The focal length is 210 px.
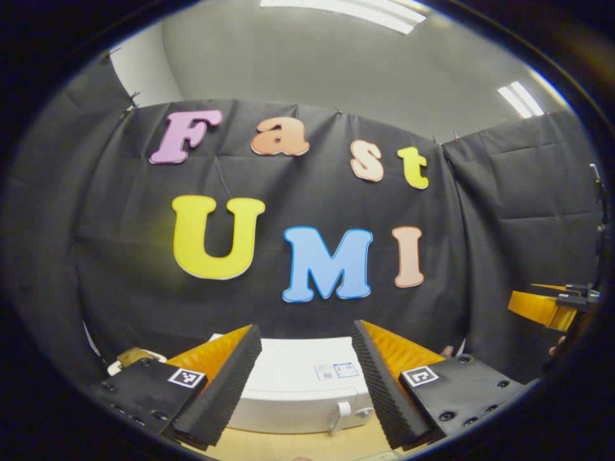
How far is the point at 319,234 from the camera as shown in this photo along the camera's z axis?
789 mm

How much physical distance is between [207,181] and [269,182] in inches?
9.80

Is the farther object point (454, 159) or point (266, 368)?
point (454, 159)

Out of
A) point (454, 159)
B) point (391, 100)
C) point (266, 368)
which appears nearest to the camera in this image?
point (266, 368)

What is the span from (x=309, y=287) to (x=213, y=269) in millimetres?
357

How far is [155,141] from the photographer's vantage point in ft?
2.20

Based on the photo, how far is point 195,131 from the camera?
0.74 m

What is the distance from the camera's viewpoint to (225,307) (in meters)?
0.63

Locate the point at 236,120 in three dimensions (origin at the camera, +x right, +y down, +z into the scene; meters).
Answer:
(-0.343, -0.607, 0.811)

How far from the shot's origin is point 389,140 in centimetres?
103.7

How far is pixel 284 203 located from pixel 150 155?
0.68m

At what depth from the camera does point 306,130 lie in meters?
0.89

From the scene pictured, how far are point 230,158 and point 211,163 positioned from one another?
82mm

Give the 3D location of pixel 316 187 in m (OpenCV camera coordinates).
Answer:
(0.039, -0.204, 0.831)

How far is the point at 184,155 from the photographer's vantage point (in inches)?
28.10

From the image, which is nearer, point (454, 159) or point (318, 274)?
point (318, 274)

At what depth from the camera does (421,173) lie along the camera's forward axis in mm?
1033

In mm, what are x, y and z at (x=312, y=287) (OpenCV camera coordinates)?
(18, 244, 740)

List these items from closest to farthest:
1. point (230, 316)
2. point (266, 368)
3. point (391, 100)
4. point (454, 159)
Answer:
1. point (266, 368)
2. point (230, 316)
3. point (454, 159)
4. point (391, 100)

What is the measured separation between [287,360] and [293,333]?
26.6cm

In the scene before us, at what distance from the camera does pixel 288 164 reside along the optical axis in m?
0.82

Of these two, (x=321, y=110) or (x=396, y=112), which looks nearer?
(x=321, y=110)

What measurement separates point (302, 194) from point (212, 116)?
65.1 centimetres
